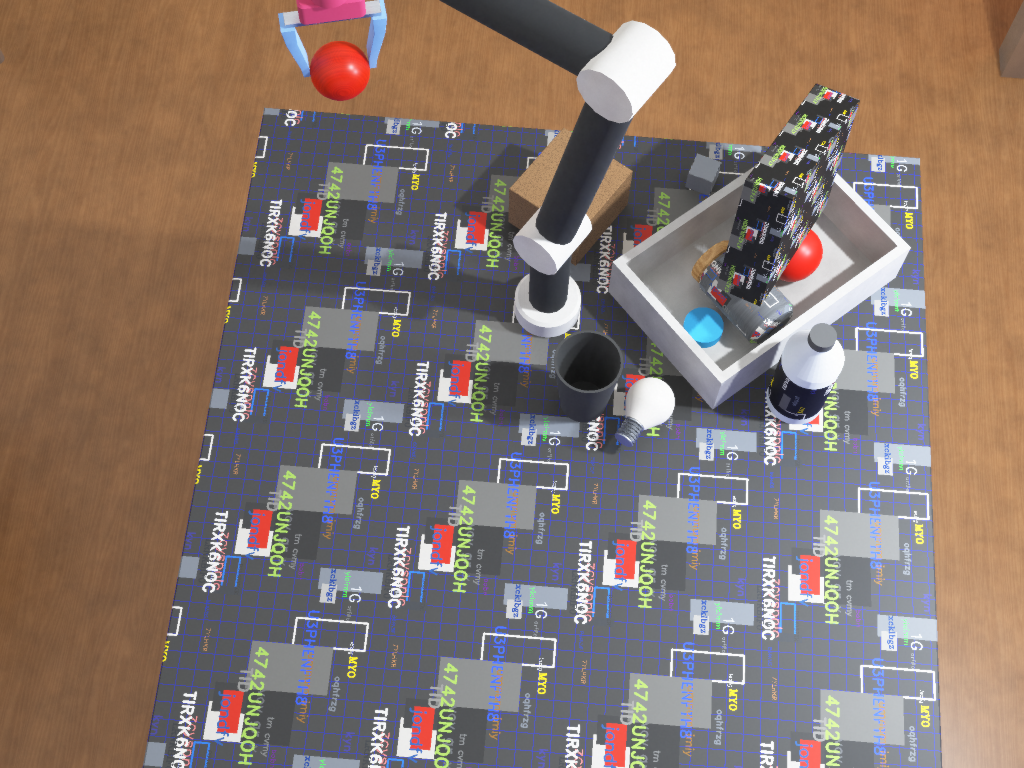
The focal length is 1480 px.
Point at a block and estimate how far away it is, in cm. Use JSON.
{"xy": [703, 174], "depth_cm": 187.3}
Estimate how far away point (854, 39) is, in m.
3.032
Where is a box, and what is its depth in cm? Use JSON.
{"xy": [786, 194], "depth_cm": 158.3}
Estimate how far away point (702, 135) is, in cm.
293.0
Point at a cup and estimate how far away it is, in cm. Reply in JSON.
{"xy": [586, 371], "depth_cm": 176.4}
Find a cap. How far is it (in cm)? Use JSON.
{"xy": [704, 326], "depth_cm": 180.0}
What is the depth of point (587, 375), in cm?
177.1
